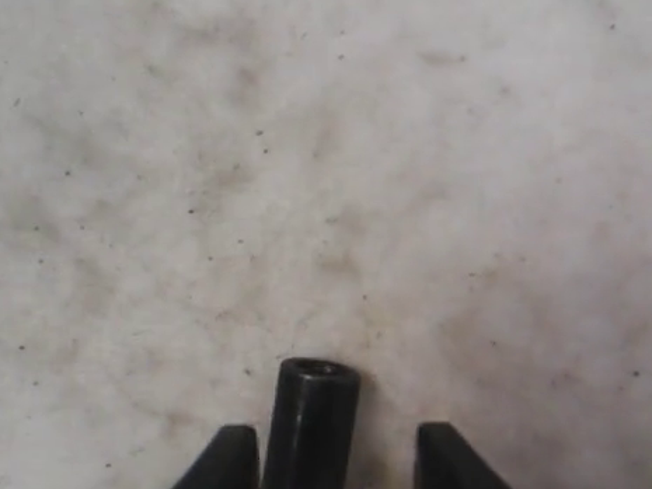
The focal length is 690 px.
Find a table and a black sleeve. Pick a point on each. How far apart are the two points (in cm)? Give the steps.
Table: at (97, 187), depth ≈ 15.7 cm
Black sleeve: at (306, 446), depth ≈ 14.1 cm
Difference in the image plane ≈ 7.3 cm
Depth difference = 15.7 − 14.1 = 1.6 cm
Straight-line distance = √(difference in the image plane² + depth difference²) = √(7.3² + 1.6²) = 7.5 cm
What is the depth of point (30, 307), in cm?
16.0
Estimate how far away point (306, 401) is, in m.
0.141
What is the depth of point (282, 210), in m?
0.154
